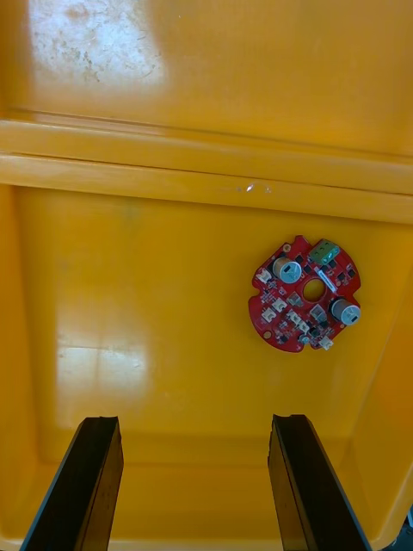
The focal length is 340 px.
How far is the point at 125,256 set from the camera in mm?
248

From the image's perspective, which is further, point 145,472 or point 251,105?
point 145,472

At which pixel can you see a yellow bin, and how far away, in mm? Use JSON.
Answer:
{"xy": [130, 284], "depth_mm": 256}

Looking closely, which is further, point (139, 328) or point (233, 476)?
point (233, 476)

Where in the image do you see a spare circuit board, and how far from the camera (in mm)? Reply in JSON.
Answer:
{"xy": [302, 293], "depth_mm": 257}

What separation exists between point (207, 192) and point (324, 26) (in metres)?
0.13

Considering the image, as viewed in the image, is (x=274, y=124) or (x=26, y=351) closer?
(x=274, y=124)

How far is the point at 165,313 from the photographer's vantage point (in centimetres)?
26.7

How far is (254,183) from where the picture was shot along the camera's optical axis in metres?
0.17

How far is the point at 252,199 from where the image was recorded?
17.4 centimetres

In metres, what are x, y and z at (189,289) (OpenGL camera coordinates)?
(-0.007, -0.017, -0.260)

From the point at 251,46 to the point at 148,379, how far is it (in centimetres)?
25.7

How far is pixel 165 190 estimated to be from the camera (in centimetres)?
17.0

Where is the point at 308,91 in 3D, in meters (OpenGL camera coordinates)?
(0.071, 0.113, -0.216)

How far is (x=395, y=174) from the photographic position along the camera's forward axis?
0.568ft

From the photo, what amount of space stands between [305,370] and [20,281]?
0.24 metres

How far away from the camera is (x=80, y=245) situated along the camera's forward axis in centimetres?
24.4

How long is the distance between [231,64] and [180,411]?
0.908ft

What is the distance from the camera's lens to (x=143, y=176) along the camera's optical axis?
6.59 inches
